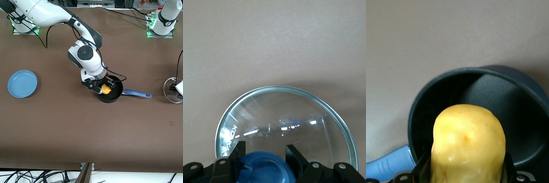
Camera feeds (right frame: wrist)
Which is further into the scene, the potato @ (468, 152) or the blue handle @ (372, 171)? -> blue handle
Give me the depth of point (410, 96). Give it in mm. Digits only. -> 316
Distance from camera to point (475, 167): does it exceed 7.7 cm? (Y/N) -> Y
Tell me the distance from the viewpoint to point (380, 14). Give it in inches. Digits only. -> 12.0
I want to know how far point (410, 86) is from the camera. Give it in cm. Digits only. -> 31.2
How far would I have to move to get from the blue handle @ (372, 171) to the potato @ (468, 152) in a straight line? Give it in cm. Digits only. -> 17.7
